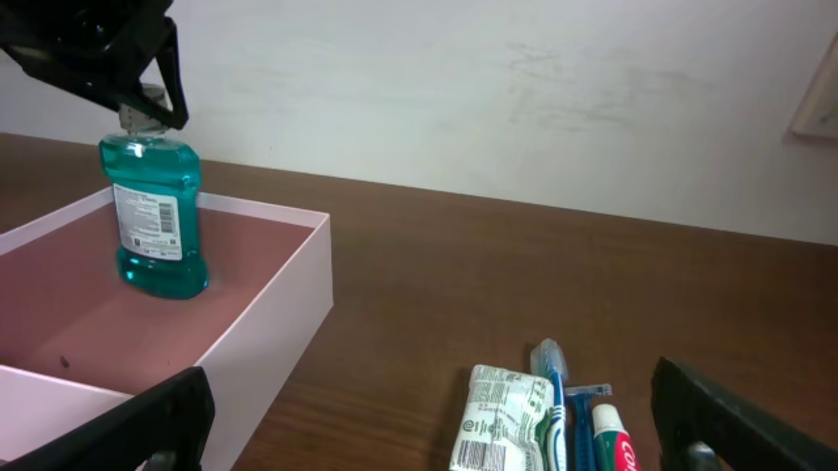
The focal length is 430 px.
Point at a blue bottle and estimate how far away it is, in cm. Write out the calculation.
Pixel: (149, 162)
Edges: (117, 207), (195, 195)
Size in the image = sqrt((195 - 117)^2 + (207 - 195)^2) = 79 px
Real size ≈ 5.8 cm
Distance = focal length * real size / size in the image = 430 * 5.8 / 79 = 31.6 cm
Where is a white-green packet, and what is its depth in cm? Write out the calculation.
Pixel: (504, 424)
Edges: (464, 417), (546, 426)
Size in the image = sqrt((546 - 464)^2 + (426 - 417)^2) = 82 px
Real size ≈ 5.1 cm
Distance = focal length * real size / size in the image = 430 * 5.1 / 82 = 26.7 cm
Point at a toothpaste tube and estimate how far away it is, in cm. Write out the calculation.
Pixel: (612, 442)
Edges: (595, 440), (629, 436)
Size in the image = sqrt((629 - 595)^2 + (440 - 436)^2) = 34 px
Real size ≈ 2.0 cm
Distance = focal length * real size / size in the image = 430 * 2.0 / 34 = 25.3 cm
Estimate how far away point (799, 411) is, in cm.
31.7
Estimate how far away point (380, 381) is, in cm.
31.2
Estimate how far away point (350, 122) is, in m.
0.608
